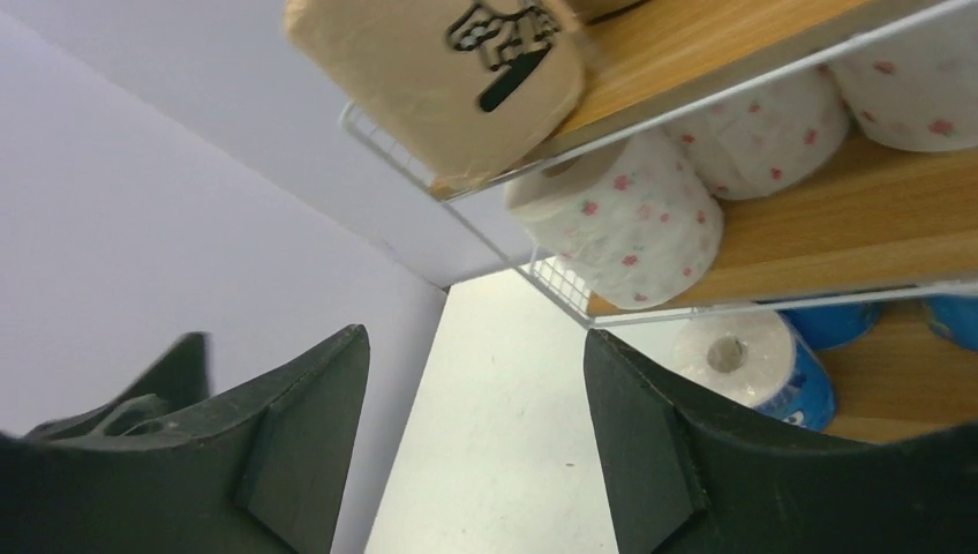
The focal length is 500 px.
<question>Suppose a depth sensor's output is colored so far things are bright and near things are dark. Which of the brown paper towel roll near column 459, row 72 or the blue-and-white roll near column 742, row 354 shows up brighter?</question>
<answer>the blue-and-white roll</answer>
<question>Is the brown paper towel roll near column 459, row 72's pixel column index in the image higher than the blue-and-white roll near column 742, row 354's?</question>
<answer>no</answer>
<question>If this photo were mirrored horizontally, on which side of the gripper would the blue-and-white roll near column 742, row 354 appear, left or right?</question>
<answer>left</answer>
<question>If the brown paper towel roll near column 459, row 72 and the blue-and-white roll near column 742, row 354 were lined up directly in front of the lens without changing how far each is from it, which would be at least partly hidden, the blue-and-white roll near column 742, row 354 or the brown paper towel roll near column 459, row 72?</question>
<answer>the blue-and-white roll</answer>
